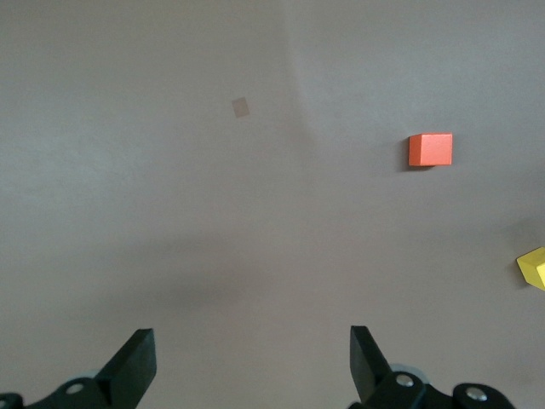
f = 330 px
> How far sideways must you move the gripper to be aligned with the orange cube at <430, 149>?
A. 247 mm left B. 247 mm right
B
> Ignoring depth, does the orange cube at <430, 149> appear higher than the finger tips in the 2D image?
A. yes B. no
A
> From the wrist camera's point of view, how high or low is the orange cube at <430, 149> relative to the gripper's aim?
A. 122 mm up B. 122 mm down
A
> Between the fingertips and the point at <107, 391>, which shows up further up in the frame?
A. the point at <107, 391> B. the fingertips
B
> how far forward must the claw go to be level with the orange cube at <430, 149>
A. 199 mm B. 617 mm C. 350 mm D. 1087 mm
C
